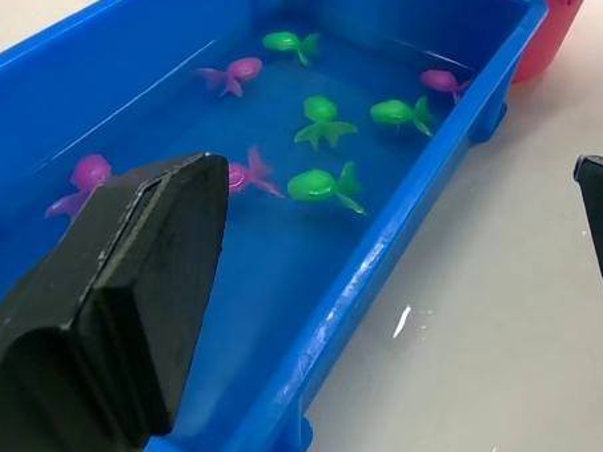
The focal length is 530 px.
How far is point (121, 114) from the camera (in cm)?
28.8
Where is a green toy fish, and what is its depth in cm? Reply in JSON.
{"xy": [392, 112], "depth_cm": 32.1}
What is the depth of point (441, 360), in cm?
25.1
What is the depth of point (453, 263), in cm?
28.8
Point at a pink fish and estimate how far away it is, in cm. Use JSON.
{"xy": [244, 69], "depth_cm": 34.3}
